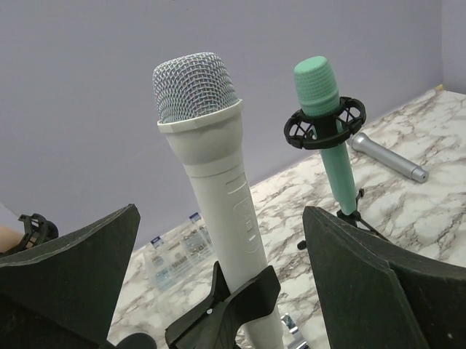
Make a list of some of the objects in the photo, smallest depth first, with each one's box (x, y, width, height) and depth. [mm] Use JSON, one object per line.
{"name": "white microphone", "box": [153, 52, 131, 297], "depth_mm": 143}
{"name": "black microphone clip", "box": [165, 261, 115, 88], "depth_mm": 175}
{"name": "green microphone", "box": [294, 56, 64, 160], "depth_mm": 301}
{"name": "black microphone clip", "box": [284, 97, 82, 53], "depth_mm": 324}
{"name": "clear plastic organizer box", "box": [143, 213, 73, 114], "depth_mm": 669}
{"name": "silver microphone", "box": [349, 132, 80, 51], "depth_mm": 719}

